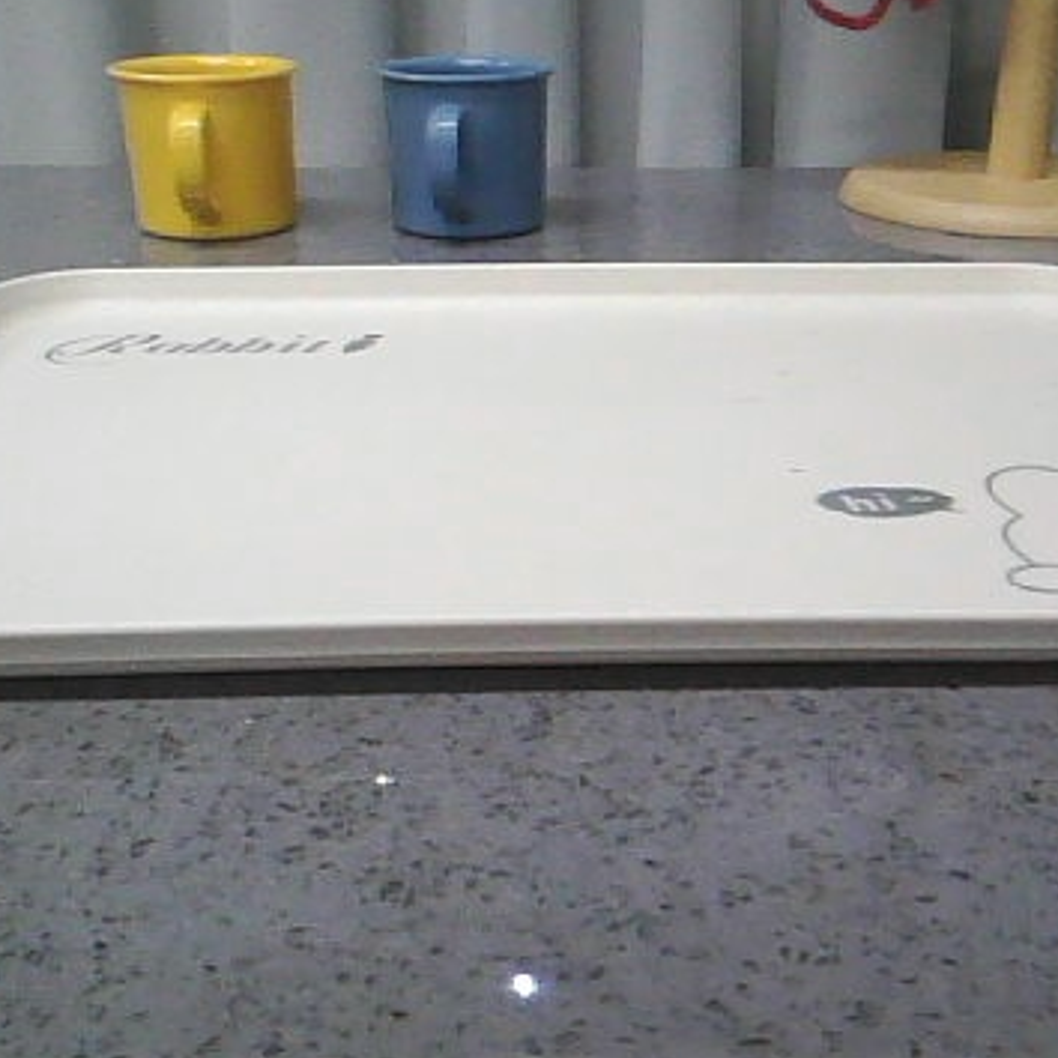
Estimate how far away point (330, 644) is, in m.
0.266
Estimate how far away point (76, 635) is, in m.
0.264
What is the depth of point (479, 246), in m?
0.617
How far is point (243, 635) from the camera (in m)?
0.265
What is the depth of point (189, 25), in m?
0.821
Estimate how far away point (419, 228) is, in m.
0.617
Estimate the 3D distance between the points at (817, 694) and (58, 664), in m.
0.139
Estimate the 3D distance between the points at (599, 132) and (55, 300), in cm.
41.1
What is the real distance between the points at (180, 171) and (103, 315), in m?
0.104
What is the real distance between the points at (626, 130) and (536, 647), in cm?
61.0
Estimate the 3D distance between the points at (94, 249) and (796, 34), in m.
0.393
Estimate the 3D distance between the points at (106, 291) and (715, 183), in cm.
37.5
